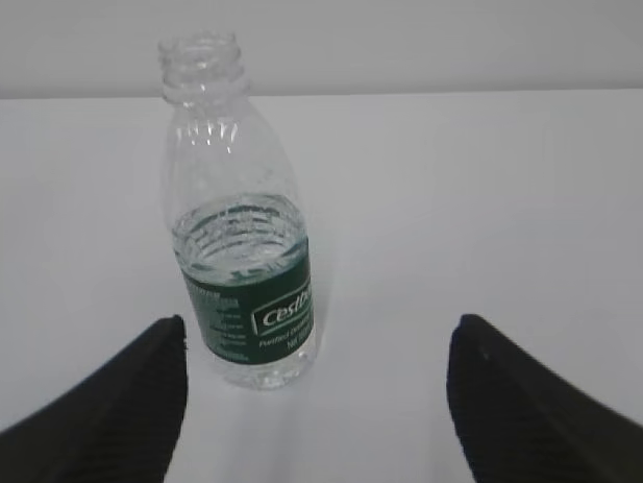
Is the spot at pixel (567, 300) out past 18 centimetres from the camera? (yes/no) Yes.
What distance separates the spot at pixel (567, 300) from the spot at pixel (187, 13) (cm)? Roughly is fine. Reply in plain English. From the spot at pixel (567, 300) to the spot at pixel (187, 13) it is 45 centimetres.
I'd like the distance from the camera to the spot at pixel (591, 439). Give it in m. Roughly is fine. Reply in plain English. In this image, the depth of the spot at pixel (591, 439) is roughly 0.07 metres.
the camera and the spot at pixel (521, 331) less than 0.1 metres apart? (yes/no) No.
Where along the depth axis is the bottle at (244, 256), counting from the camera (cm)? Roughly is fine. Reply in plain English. In this image, the depth of the bottle at (244, 256) is roughly 21 centimetres.
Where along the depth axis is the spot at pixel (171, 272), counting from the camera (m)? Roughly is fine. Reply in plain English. From the viewpoint of this photo, the spot at pixel (171, 272) is 0.34 metres away.
